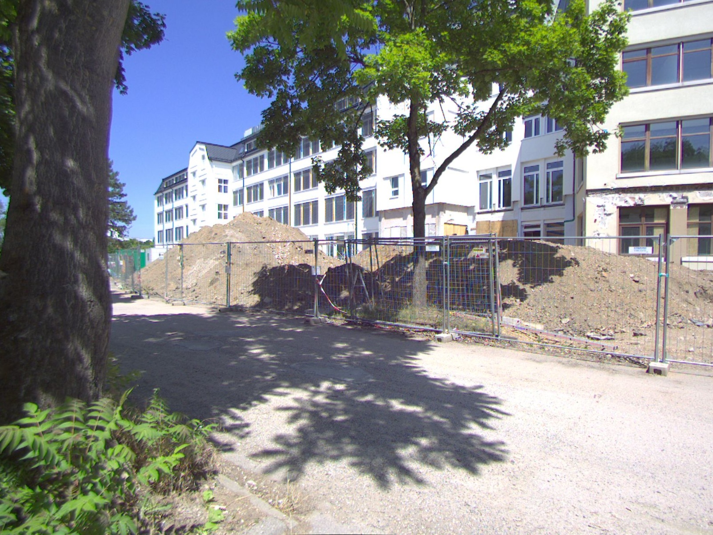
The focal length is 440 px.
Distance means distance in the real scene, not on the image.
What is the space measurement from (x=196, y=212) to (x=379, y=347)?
226 ft

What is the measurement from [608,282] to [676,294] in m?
3.04

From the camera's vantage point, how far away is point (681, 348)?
8.02 m

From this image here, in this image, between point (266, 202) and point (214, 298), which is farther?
point (266, 202)

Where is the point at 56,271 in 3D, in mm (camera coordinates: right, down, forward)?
(-1532, 20, 2205)

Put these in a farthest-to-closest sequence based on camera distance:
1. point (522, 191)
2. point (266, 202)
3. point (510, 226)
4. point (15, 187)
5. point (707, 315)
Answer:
1. point (266, 202)
2. point (522, 191)
3. point (510, 226)
4. point (707, 315)
5. point (15, 187)

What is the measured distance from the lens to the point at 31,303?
2124 mm

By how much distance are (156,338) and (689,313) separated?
537 inches

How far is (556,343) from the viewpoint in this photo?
27.6 ft

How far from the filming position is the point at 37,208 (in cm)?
219

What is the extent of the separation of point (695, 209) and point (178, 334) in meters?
30.9

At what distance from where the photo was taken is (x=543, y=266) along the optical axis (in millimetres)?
13020

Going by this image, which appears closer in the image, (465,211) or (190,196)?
(465,211)

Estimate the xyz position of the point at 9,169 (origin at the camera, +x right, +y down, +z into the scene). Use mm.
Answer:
(-1770, -482, 2196)

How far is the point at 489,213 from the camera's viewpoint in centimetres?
3464

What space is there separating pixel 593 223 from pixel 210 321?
21474 millimetres

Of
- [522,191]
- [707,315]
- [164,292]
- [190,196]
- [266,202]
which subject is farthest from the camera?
[190,196]

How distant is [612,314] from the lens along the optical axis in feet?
37.0

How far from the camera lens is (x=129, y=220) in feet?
208

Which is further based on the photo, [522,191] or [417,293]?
[522,191]

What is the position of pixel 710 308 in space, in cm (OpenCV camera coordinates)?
(1061, 120, 1344)

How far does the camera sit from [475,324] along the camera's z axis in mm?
9254

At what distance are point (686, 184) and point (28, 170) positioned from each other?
90.8 ft
